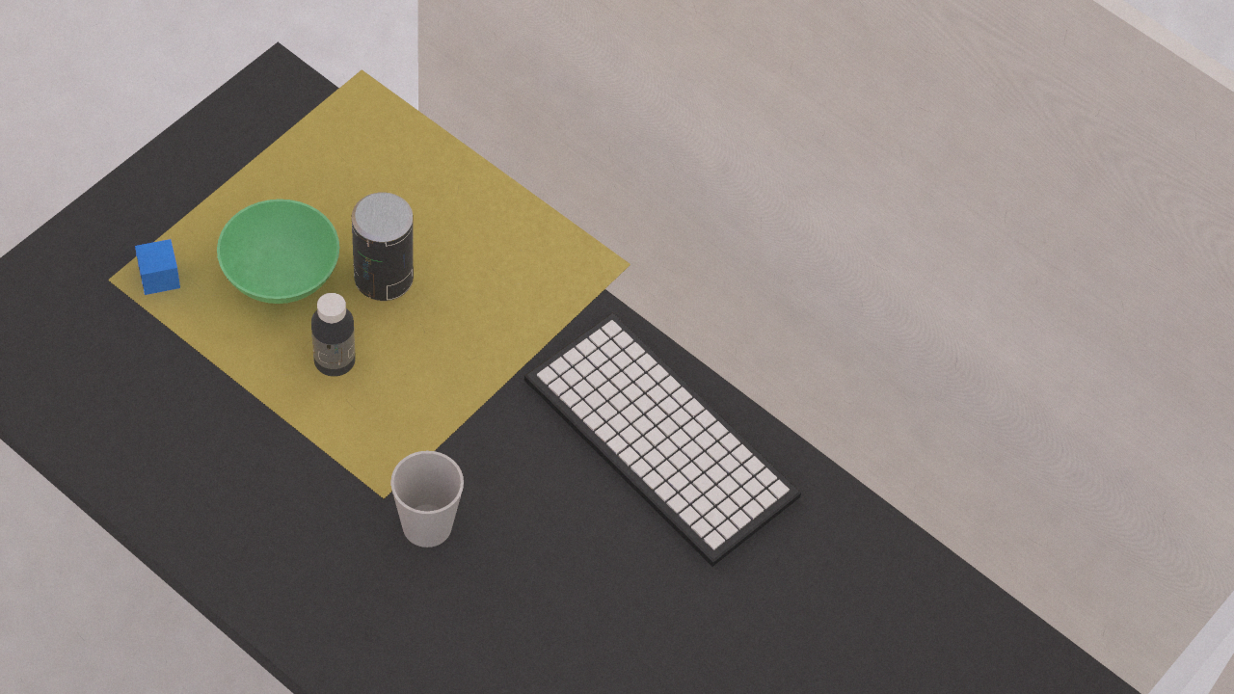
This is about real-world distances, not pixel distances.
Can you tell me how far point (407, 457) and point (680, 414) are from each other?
0.318 meters

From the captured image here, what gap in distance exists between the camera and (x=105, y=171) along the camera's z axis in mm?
3828

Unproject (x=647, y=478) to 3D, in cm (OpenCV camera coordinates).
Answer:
(3.2, 14.0, 263.5)

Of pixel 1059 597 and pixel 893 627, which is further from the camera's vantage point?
pixel 1059 597

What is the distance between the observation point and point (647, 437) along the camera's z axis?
2663 millimetres

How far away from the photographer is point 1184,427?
2.651 meters

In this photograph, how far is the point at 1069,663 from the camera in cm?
256.7

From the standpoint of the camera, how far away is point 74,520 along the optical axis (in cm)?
349.5

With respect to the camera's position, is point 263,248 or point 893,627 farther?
point 263,248

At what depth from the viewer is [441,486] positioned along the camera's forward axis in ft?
8.483

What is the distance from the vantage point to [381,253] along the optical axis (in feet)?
8.767

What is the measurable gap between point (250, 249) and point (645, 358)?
46.1cm

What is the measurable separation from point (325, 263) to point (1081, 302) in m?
0.828

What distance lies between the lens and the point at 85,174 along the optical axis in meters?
3.821

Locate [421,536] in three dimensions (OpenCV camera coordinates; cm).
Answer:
(-20.2, 19.6, 256.6)

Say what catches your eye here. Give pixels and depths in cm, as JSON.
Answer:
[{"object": "cup", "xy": [427, 496], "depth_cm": 260.5}, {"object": "bottle", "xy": [333, 335], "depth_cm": 263.3}]

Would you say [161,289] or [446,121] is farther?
[446,121]

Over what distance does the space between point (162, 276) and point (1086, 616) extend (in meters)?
1.191
